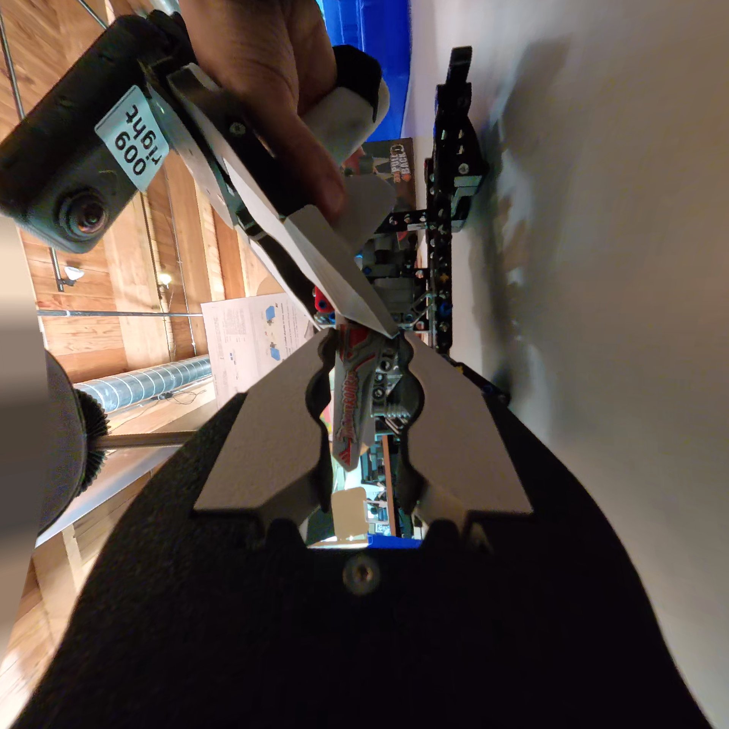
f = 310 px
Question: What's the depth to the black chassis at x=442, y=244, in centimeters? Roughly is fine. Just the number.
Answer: 15

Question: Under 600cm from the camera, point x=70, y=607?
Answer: yes

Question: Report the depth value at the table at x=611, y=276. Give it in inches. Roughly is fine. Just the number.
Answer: 3

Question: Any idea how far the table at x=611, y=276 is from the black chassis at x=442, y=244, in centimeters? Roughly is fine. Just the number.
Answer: 9

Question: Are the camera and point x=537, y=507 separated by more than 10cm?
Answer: no

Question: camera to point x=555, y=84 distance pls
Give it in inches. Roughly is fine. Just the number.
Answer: 4

